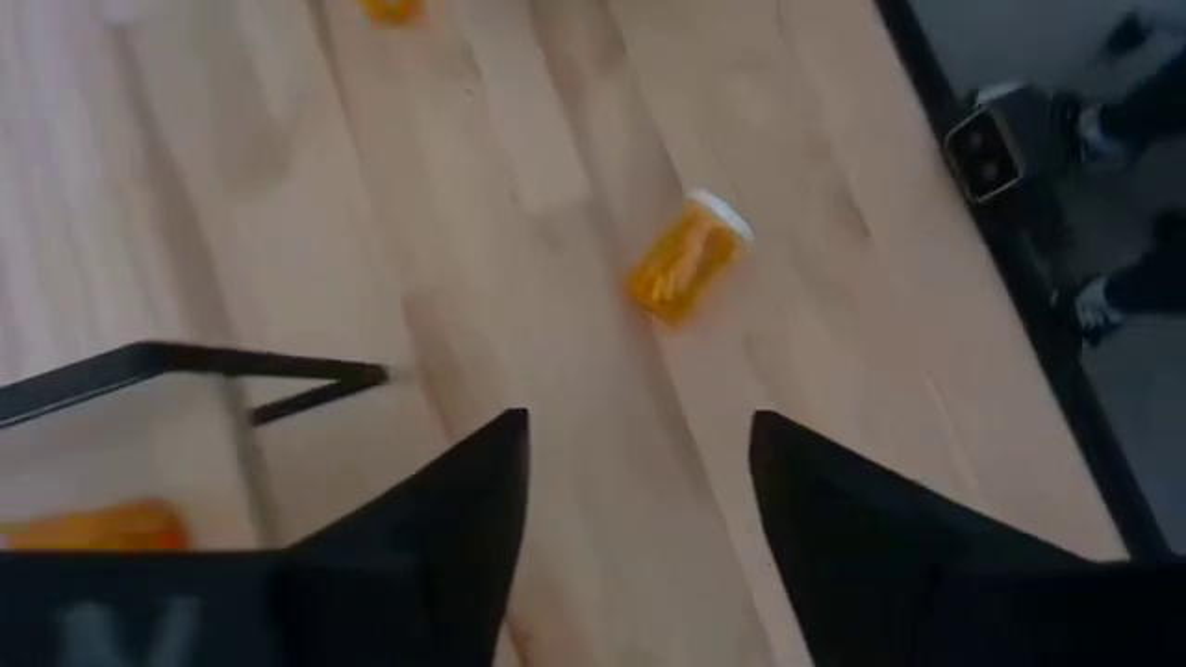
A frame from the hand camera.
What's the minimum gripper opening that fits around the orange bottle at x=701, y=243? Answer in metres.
0.041 m
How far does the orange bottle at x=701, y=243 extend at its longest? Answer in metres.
0.079 m
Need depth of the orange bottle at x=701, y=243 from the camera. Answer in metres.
0.361 m
